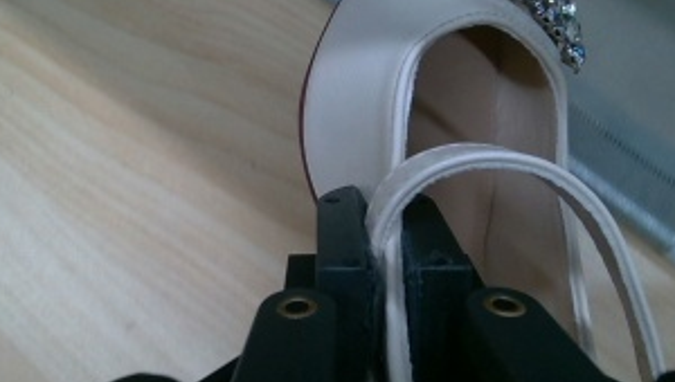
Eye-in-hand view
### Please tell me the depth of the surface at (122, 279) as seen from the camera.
About 17.9 centimeters from the camera.

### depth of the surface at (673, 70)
I'd estimate 20.8 centimeters.

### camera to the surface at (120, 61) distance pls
Roughly 19.5 centimeters from the viewpoint.

